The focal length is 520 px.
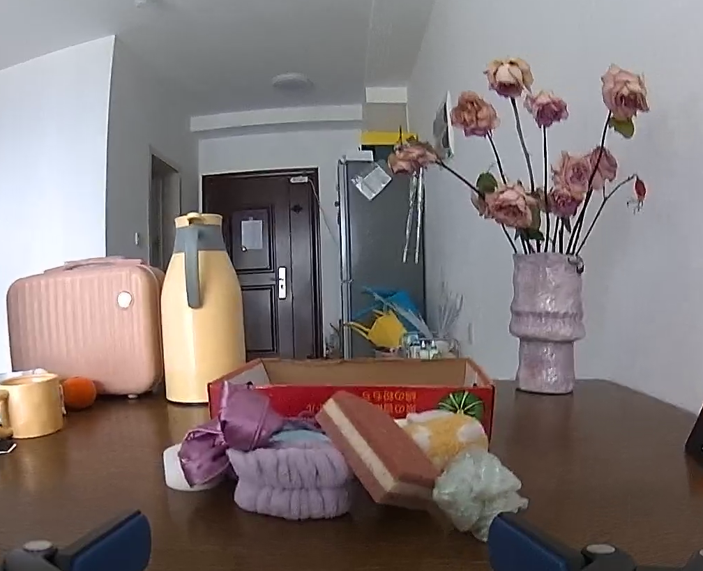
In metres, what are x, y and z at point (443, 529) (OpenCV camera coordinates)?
(0.071, 0.179, 0.352)

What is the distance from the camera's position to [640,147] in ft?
2.80

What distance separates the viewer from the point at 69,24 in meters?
2.63

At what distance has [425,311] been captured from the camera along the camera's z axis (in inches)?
136.83

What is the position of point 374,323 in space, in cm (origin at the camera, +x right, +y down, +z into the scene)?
(14.1, 23.8, 323.4)

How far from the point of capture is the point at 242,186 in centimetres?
513.3

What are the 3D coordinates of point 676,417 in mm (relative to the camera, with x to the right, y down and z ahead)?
(487, 171, 647)

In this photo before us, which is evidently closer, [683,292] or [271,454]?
[271,454]

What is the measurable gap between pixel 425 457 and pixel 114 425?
0.49 metres

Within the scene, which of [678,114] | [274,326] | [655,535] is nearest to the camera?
[655,535]

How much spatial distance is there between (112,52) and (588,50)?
2990 mm

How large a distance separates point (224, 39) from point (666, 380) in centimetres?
340.6

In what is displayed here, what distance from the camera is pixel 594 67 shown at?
3.270 ft

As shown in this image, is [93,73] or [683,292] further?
[93,73]

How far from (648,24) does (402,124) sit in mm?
3440

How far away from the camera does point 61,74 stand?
2911mm

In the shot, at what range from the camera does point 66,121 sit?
291.1 centimetres

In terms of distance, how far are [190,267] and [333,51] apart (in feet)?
10.73

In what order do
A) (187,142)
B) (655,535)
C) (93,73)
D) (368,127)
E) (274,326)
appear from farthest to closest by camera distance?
(274,326) → (187,142) → (368,127) → (93,73) → (655,535)

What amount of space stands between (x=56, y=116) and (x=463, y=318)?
110.52 inches

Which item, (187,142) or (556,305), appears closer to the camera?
(556,305)

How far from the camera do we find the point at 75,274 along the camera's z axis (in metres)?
0.83

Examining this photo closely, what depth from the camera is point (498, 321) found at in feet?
6.06
